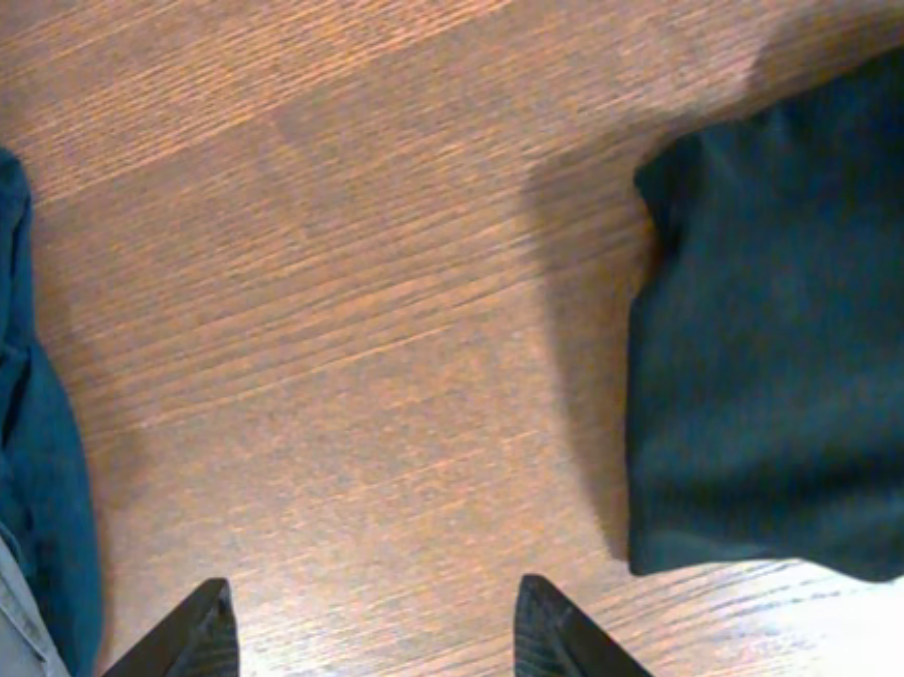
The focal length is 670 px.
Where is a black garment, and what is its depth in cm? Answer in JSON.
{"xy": [836, 375], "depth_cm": 24.9}
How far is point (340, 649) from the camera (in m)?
0.303
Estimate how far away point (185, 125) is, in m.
0.269
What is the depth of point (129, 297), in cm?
28.4
